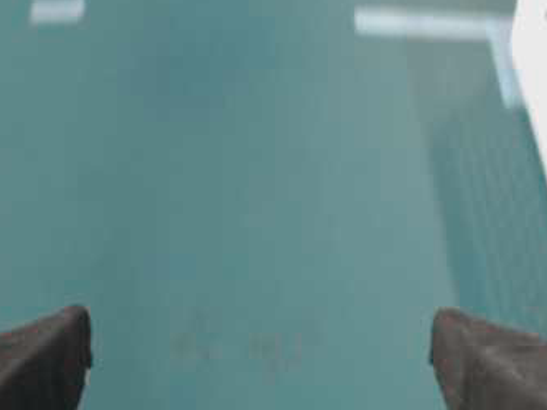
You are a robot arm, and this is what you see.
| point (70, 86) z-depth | 51.3cm |
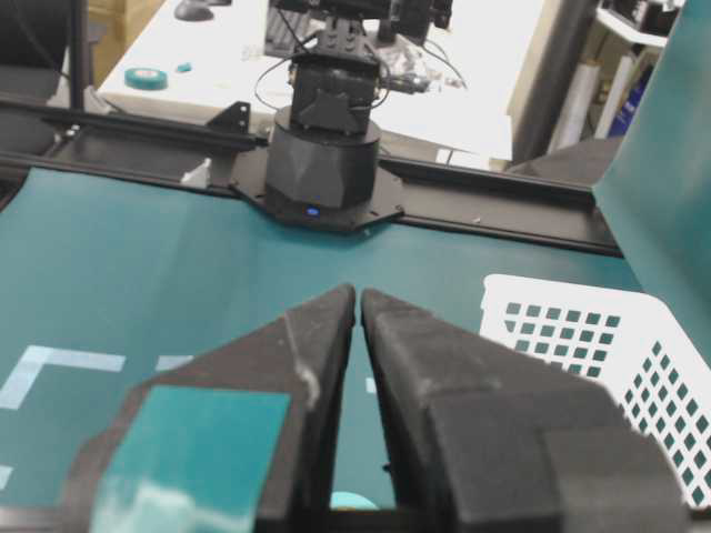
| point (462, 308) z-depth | 71.3cm |
